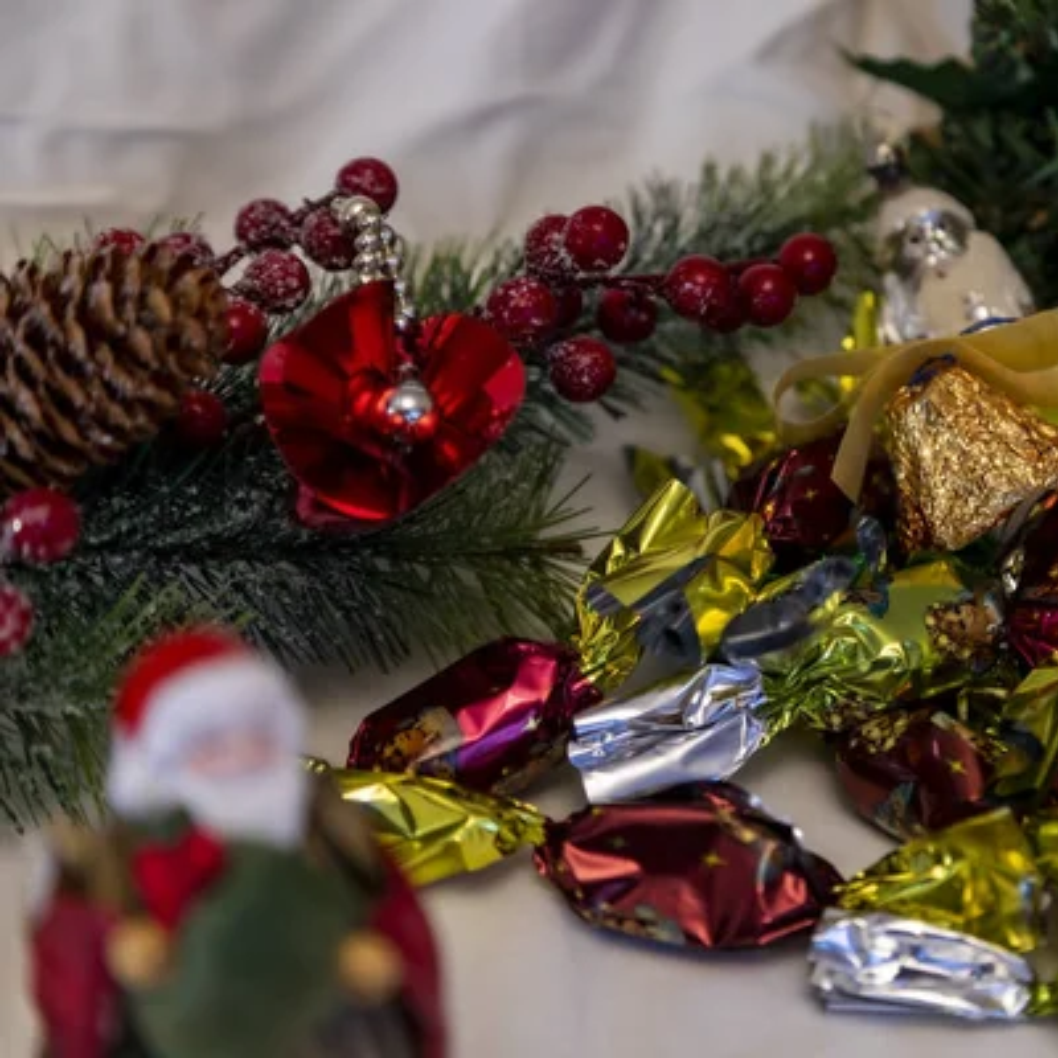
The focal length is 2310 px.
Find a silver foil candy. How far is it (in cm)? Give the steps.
Location: (913, 969)
Opposite edges: (810, 950), (1030, 987)
Apparent size = √((1030 − 810)² + (987 − 950)²) = 223 px
Physical size ≈ 2.9 cm
Depth = focal length × physical size / apparent size = 2310 × 2.9 / 223 = 30.0 cm
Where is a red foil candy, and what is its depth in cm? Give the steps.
Location: (689, 868)
Opposite edges: (535, 855), (837, 884)
Apparent size = √((837 − 535)² + (884 − 855)²) = 303 px
Physical size ≈ 4.1 cm
Depth = focal length × physical size / apparent size = 2310 × 4.1 / 303 = 31.3 cm
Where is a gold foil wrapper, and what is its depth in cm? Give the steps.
Location: (437, 823)
Opposite edges: (326, 773), (535, 845)
Apparent size = √((535 − 326)² + (845 − 773)²) = 221 px
Physical size ≈ 3.0 cm
Depth = focal length × physical size / apparent size = 2310 × 3.0 / 221 = 31.4 cm
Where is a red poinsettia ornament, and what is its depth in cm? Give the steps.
Location: (384, 403)
Opposite edges: (265, 421), (522, 379)
Apparent size = √((522 − 265)² + (421 − 379)²) = 260 px
Physical size ≈ 3.8 cm
Depth = focal length × physical size / apparent size = 2310 × 3.8 / 260 = 33.8 cm
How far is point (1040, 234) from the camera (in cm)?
42.9
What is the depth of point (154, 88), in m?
0.438
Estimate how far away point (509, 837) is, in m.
0.317
